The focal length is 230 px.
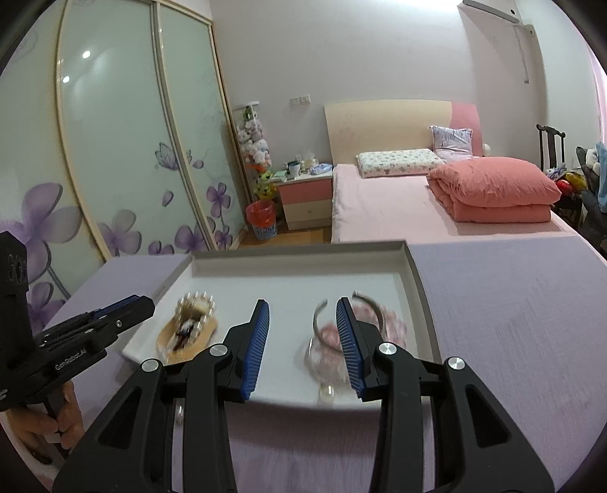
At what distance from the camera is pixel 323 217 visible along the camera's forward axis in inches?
76.56

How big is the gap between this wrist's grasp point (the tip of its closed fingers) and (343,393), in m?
0.093

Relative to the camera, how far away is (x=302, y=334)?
0.223 m

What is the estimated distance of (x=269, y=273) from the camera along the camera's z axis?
32.2cm

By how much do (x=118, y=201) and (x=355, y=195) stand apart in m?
1.301

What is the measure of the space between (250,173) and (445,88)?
200.2 cm

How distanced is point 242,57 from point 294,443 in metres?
2.463

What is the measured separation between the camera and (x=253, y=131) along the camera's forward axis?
1.799m

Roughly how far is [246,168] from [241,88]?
31.79 inches

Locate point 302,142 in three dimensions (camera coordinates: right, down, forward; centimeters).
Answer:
(-0.5, -93.5, 197.8)

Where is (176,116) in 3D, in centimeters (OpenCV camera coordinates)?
(-84.1, -86.0, 120.8)

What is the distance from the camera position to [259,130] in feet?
5.947

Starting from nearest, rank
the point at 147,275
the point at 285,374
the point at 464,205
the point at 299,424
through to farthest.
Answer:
the point at 299,424, the point at 285,374, the point at 147,275, the point at 464,205

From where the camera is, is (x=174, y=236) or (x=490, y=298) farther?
(x=174, y=236)

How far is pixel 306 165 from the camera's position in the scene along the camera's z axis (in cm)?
194.5

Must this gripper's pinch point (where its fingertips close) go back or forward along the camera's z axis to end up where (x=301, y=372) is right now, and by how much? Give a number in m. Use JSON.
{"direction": "forward", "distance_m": 0.055}

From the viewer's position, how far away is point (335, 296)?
0.262 meters

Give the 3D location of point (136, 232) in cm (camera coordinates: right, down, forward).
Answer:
(-85.3, -6.9, 97.5)

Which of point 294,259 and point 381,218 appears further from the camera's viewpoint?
point 381,218

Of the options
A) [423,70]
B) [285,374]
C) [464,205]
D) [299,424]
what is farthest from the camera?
[423,70]

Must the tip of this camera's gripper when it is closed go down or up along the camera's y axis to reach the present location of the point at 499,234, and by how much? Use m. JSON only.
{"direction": "up", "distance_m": 0.089}

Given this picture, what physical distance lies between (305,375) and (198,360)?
13.9cm

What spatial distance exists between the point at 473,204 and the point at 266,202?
64.10 inches

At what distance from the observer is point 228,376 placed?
0.220ft

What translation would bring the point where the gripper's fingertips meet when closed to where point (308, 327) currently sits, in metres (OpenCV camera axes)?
(0.004, 0.047, 0.100)

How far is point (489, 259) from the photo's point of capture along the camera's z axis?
9.84 inches
